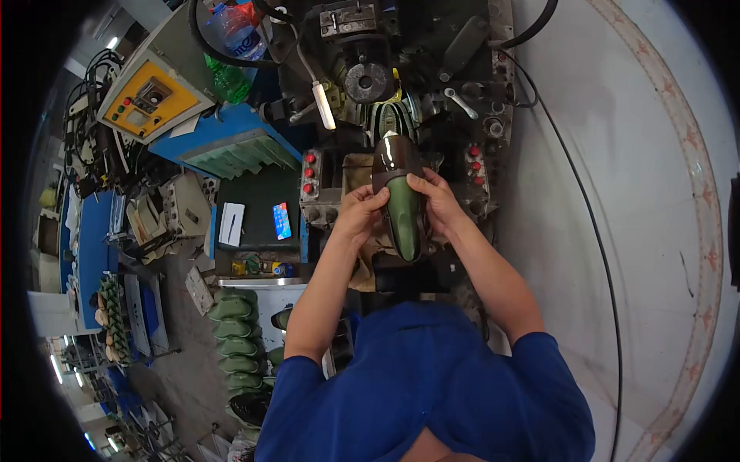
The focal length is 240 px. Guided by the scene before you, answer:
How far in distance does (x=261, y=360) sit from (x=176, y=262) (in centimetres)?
190.8

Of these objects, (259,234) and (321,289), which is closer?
(321,289)

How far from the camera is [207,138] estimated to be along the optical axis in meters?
0.605

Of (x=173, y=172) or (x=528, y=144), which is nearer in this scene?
(x=528, y=144)

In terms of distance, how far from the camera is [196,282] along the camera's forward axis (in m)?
1.290

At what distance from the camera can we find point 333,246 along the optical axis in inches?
17.61

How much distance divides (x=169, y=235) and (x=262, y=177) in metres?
0.817

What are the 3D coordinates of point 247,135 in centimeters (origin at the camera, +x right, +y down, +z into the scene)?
(-47.1, -33.3, 65.1)

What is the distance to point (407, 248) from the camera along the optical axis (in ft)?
1.459

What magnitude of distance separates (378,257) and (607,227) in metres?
0.708

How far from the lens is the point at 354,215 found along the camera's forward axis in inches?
17.78

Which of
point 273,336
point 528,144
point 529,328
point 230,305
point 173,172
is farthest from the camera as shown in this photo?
point 173,172

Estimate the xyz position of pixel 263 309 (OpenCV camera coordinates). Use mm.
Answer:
(-525, 321, 872)

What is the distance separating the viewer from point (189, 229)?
1.061 meters

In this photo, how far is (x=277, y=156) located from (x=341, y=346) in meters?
0.944

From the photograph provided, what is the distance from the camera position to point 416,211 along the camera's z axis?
458mm

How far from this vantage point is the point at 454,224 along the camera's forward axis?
0.460 m

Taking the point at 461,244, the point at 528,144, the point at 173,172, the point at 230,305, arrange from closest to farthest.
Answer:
the point at 461,244
the point at 230,305
the point at 528,144
the point at 173,172

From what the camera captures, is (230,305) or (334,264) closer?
(334,264)

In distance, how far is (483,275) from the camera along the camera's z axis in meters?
0.424

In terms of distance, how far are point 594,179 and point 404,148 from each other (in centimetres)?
65.4

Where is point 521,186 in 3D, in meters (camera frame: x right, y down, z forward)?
(0.719, -0.247, 1.098)

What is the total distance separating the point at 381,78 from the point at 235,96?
0.536 metres
